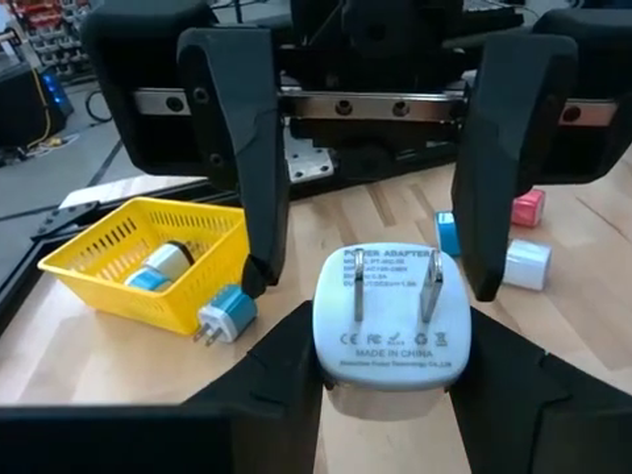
Q: depth from camera for the spot at [87, 377]
A: approx. 33.1 cm
Q: depth from camera for the spot at [375, 278]
A: approx. 8.2 cm
Q: depth from camera for the spot at [431, 53]
A: approx. 14.3 cm
Q: depth from camera for the spot at [298, 161]
A: approx. 52.2 cm
Q: depth from camera for the spot at [296, 320]
A: approx. 9.1 cm
Q: depth from camera for the spot at [8, 107]
A: approx. 361.3 cm
